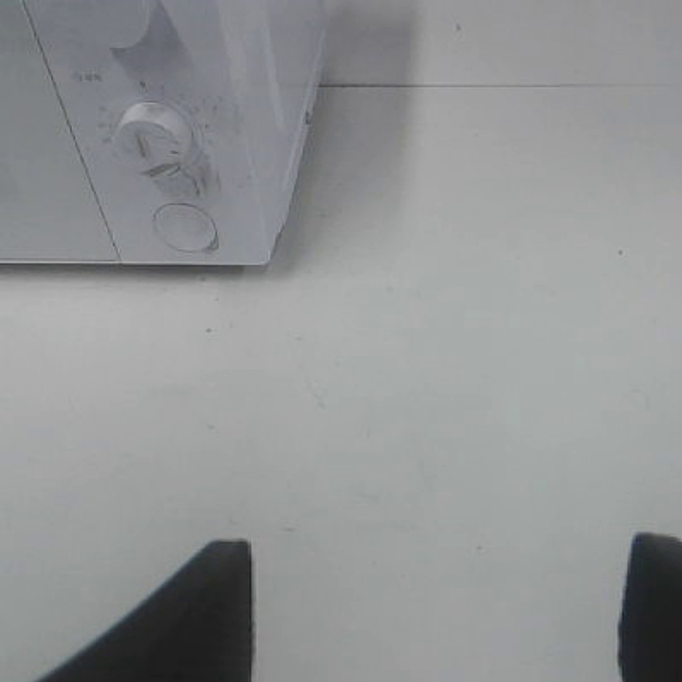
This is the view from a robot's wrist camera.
[request] How far across, left or right, is the round button near (185,226) from the jaws?
[a] right 14 centimetres
[b] left 14 centimetres
[reply] [b] left 14 centimetres
[request] Forward gap along the gripper's pointing direction between gripper tips and the round button near (185,226)?
[a] 65 centimetres
[b] 103 centimetres
[c] 41 centimetres
[d] 26 centimetres
[reply] [c] 41 centimetres
